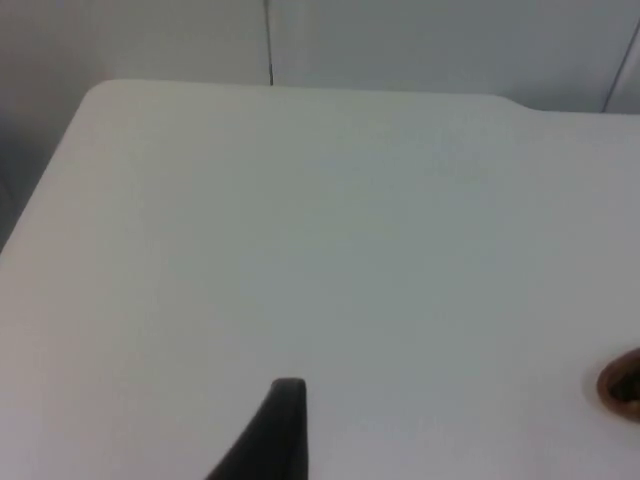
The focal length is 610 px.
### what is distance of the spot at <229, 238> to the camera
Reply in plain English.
Its depth is about 55.4 cm.

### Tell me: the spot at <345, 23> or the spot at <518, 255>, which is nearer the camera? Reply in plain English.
It looks like the spot at <518, 255> is nearer.

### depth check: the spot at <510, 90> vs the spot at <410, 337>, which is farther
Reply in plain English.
The spot at <510, 90> is the farther one.

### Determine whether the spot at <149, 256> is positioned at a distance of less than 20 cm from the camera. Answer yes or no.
No.

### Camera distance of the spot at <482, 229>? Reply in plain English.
Maybe 57.3 cm.

